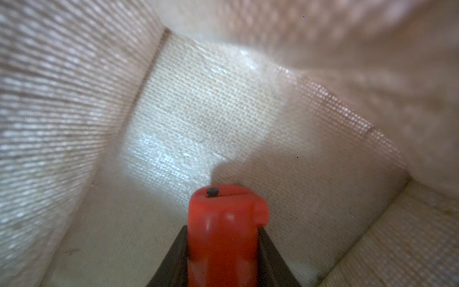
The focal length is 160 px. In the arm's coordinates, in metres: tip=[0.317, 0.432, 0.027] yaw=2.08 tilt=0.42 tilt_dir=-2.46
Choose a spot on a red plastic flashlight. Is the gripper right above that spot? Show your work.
Red plastic flashlight: at (223, 248)
Where the gripper would land: (224, 235)
Gap right in the image ≈ 0.002 m
Gap up in the image ≈ 0.009 m (as if seen from straight overhead; perspective puts the point's pixel below the landing spot)
Image right, in the arm's axes = (cos(yaw), sin(yaw)) = (cos(2.08), sin(2.08)) = (-0.487, 0.873)
Image up, in the arm's axes = (-sin(yaw), cos(yaw)) = (-0.873, -0.487)
Move = gap right · image right + gap up · image up = 0.002 · (-0.487, 0.873) + 0.009 · (-0.873, -0.487) = (-0.009, -0.003) m
Target = tip + move = (0.317, 0.432) + (-0.009, -0.003) = (0.308, 0.429) m
Length of the move = √((-0.009)² + (-0.003)²) = 0.009 m
Lined up (within 0.02 m)? 0.009 < 0.02, so yes
